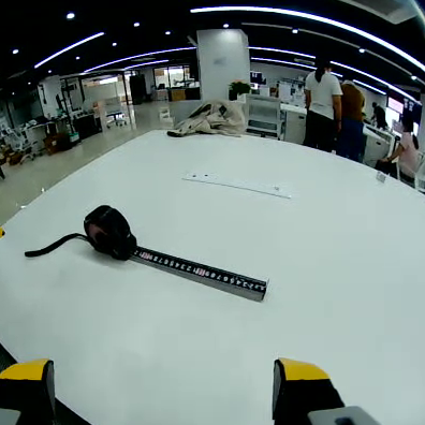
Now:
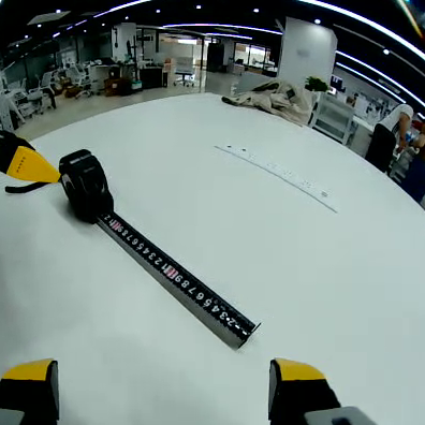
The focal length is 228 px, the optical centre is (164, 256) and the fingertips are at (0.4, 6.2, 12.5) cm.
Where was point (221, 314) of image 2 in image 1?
[243, 284]
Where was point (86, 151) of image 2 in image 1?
[106, 206]
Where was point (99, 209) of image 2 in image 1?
[129, 247]
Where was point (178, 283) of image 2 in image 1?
[209, 276]
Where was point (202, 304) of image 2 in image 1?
[229, 282]
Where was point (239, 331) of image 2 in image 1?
[258, 289]
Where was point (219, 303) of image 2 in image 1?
[239, 278]
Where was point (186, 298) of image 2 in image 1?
[218, 283]
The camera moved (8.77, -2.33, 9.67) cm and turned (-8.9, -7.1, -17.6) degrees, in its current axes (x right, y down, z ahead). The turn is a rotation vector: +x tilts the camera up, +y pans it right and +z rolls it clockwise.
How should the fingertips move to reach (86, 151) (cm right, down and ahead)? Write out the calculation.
In image 1: (106, 206)
Lens distortion: too large to triangulate
Depth by eye ≈ 26.4 cm
Right of the camera ≈ -10.3 cm
Down from the camera ≈ -13.7 cm
From the fingertips = (right, down, depth) - fingertips = (-10.3, -13.7, 26.4) - (0.4, 6.2, 12.5) = (-10.7, -19.9, 13.9) cm
Between the fingers? no
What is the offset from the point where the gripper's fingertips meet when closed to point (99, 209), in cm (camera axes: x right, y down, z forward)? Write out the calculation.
In image 1: (129, 247)
Lens distortion: small
With the camera's turn undone = (129, 247) rotated by (8.9, 7.1, 17.6) degrees = (167, 206)
Shift in x = 167 - 99 = 68 px
Pixels from centre = 167 - 164 = 3 px
Depth = (focal length × move right - pixels from centre × move ahead) / shift = (228 × 8.77 - 3 × 9.67) / 68 = (1999.56 - 29.01) / 68 = 1970.55 / 68 = 29.0 cm
Right of the camera ≈ -8.7 cm
Down from the camera ≈ -6.2 cm
From the fingertips = (right, down, depth) - fingertips = (-8.7, -6.2, 29.0) - (0.4, 6.2, 12.5) = (-9.1, -12.4, 16.5) cm
Between the fingers? no
